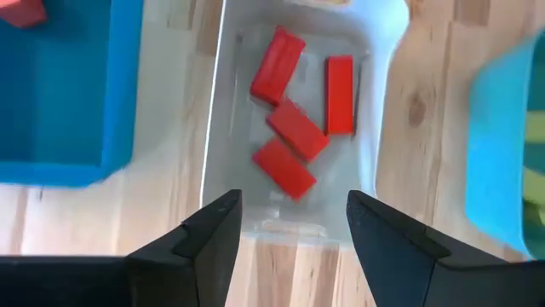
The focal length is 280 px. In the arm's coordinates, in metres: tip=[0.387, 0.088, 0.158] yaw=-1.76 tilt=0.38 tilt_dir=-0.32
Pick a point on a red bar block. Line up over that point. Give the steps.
Red bar block: pixel (288, 120)
Where the gripper would land: (277, 180)
Offset right in the picture ≈ 0.010 m
Offset up in the picture ≈ 0.057 m
Picture right, in the arm's axes = (cos(yaw), sin(yaw)) = (cos(-1.76), sin(-1.76)) = (-0.188, -0.982)
Picture up, in the arm's axes = (-sin(yaw), cos(yaw)) = (0.982, -0.188)
Move = offset right · picture right + offset up · picture up = 0.010 · (-0.188, -0.982) + 0.057 · (0.982, -0.188) = (0.054, -0.021) m
Target = tip + move = (0.387, 0.088) + (0.054, -0.021) = (0.441, 0.067) m
Distance to move = √(0.054² + (-0.021)²) = 0.058 m
Lined up already (within 0.02 m)? 0.058 ≥ 0.02, so no
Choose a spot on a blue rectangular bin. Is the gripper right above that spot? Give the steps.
Blue rectangular bin: pixel (69, 59)
Where the gripper would land: (277, 180)
Offset right in the picture ≈ -0.199 m
Offset up in the picture ≈ 0.118 m
Picture right, in the arm's axes = (cos(yaw), sin(yaw)) = (cos(-1.76), sin(-1.76)) = (-0.188, -0.982)
Picture up, in the arm's axes = (-sin(yaw), cos(yaw)) = (0.982, -0.188)
Move = offset right · picture right + offset up · picture up = -0.199 · (-0.188, -0.982) + 0.118 · (0.982, -0.188) = (0.153, 0.173) m
Target = tip + move = (0.387, 0.088) + (0.153, 0.173) = (0.540, 0.261) m
Distance to move = √(0.153² + 0.173²) = 0.231 m
Lined up (within 0.02 m)? 0.231 ≥ 0.02, so no
